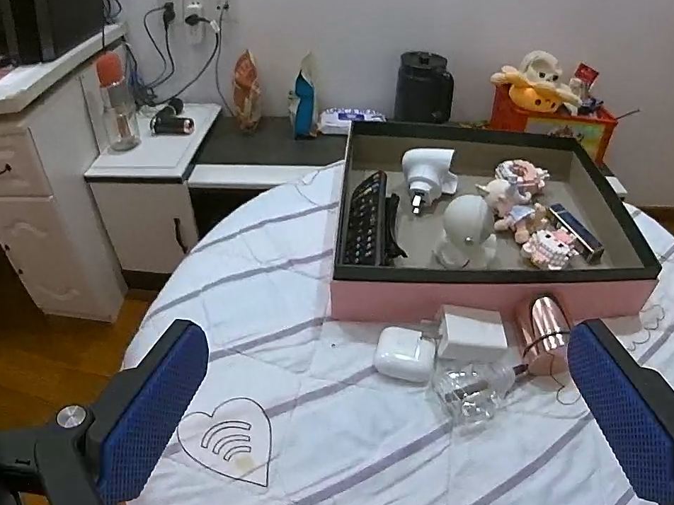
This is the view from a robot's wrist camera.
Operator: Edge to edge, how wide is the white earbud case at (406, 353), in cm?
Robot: roughly 4.2 cm
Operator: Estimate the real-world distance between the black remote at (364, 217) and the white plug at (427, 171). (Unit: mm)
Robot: Looks like 86 mm.
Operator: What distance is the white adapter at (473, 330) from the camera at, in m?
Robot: 0.309 m.
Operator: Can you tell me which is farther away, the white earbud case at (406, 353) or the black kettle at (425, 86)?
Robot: My answer is the black kettle.
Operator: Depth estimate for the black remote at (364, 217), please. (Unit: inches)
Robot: It's about 15.7 in away.
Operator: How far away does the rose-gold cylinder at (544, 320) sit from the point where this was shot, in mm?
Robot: About 303 mm from the camera.
